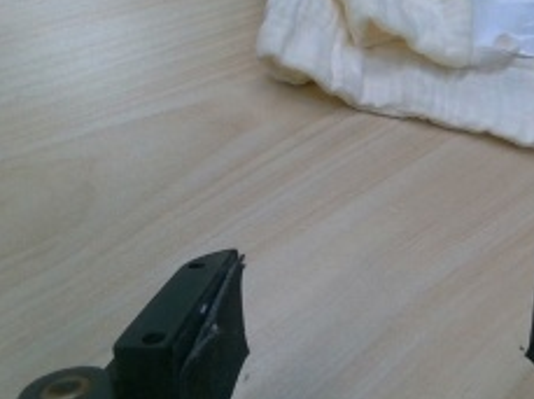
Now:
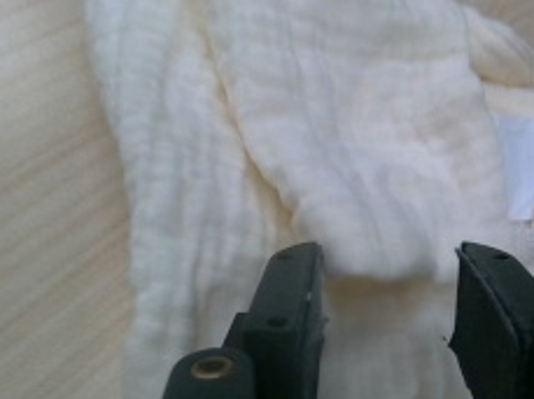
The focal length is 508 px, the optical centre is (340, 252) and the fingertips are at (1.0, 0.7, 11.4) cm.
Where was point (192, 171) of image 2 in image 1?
out of view
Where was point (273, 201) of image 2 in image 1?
[338, 4]
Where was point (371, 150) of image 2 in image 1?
out of view
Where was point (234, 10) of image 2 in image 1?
out of view
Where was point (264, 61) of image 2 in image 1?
out of view
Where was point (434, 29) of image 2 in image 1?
out of view
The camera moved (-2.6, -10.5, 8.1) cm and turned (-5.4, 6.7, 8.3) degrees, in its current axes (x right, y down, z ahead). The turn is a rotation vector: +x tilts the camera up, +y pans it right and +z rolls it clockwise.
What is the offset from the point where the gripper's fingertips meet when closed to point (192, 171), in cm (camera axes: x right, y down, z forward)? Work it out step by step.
Same point in image 1: out of view, so can't triangulate
Estimated depth ~ 10.5 cm
Right of the camera = (x - centre x) * depth / focal length = (192 - 340) * 10.5 / 508 = -3.1 cm
Down from the camera = (y - centre y) * depth / focal length = (171 - 252) * 10.5 / 508 = -1.7 cm
From the fingertips = (right, down, depth) - fingertips = (-3.1, -1.7, 10.5) - (1.0, 0.7, 11.4) = (-4.1, -2.4, -0.9) cm
Is that point where the fingertips would close? no
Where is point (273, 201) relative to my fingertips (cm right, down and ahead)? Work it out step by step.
Same point in image 1: (338, 4)
Lens distortion: small
Without the rotation = (338, 4) rotated by (5.4, -6.7, -8.3) degrees = (235, -54)
Disparity in y = -54 - 201 = -255 px
Pixels from centre = -54 - 252 = -306 px
Depth = (focal length * move down - pixels from centre * move ahead) / disparity = (508 * (-10.5) - (-306) * 8.1) / (-255) = (-5334 - (-2478.6)) / (-255) = -2855.4 / (-255) = 11.2 cm
Right of the camera = (x - centre x) * depth / focal length = (273 - 340) * 11.2 / 508 = -1.5 cm
Down from the camera = (y - centre y) * depth / focal length = (201 - 252) * 11.2 / 508 = -1.1 cm
From the fingertips = (right, down, depth) - fingertips = (-1.5, -1.1, 11.2) - (1.0, 0.7, 11.4) = (-2.5, -1.8, -0.2) cm
Is that point where the fingertips would close? no
